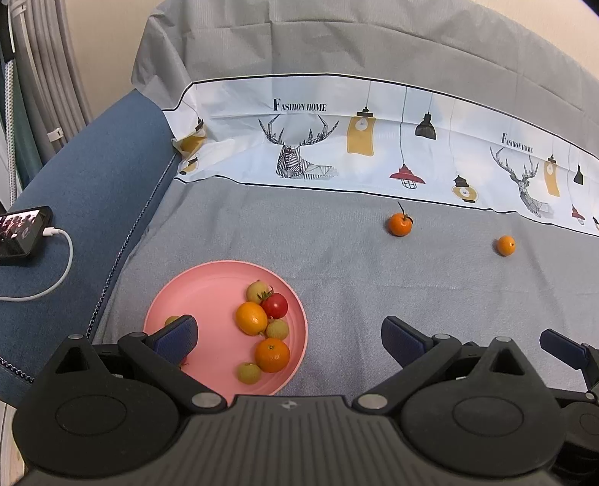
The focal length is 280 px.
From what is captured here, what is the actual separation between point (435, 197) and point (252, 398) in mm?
566

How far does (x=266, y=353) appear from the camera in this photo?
0.941ft

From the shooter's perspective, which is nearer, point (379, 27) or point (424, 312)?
point (424, 312)

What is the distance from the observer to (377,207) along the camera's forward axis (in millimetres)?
498

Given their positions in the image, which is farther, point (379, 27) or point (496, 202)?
point (496, 202)

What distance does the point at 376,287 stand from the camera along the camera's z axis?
1.266 ft

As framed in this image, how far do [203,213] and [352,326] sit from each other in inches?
11.85

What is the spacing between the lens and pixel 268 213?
0.475 m

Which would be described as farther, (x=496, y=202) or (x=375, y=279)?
(x=496, y=202)

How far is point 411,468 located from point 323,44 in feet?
2.086

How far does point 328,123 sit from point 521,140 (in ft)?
1.813

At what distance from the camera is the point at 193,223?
0.441 metres

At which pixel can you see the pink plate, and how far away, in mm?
[208,285], 361 mm

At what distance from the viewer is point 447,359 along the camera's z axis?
76mm

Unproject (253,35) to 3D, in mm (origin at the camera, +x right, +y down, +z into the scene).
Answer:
(-92, -437, 472)

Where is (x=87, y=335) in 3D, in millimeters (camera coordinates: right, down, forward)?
(-267, 115, 270)

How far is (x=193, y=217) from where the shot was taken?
451 millimetres

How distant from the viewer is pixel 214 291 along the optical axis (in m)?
0.357
